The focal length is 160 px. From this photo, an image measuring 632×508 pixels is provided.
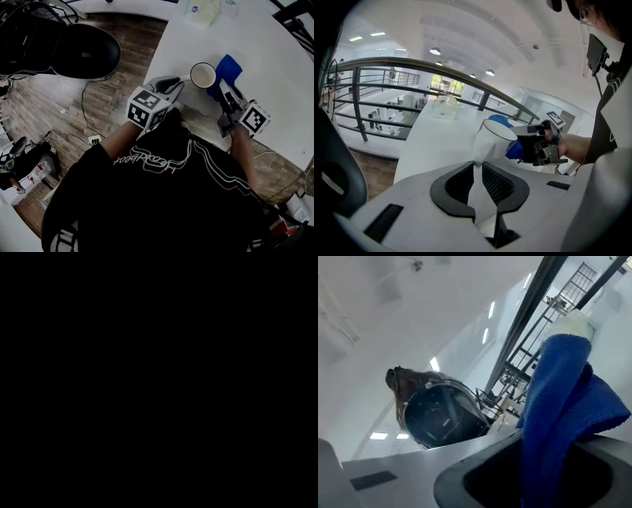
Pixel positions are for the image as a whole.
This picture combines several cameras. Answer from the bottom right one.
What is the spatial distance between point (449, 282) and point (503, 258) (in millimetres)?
1918

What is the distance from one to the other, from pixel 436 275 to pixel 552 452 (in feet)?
13.880

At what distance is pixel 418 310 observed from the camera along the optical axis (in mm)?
3346

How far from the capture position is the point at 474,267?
3.641 meters

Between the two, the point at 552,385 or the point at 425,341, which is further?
the point at 425,341

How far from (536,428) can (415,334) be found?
3663 millimetres

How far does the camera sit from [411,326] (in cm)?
332.6

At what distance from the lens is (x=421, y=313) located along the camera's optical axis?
337.1cm

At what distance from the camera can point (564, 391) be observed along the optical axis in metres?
0.079

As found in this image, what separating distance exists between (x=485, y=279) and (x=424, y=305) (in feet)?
5.768

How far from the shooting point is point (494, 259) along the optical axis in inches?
149.45

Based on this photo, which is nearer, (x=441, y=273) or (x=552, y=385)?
(x=552, y=385)

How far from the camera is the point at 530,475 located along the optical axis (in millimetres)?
88

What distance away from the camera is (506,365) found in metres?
1.436

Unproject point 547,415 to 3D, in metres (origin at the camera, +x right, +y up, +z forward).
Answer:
(0.039, -0.020, 0.082)

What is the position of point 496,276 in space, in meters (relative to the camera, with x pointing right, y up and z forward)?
(0.403, 2.950, 3.873)
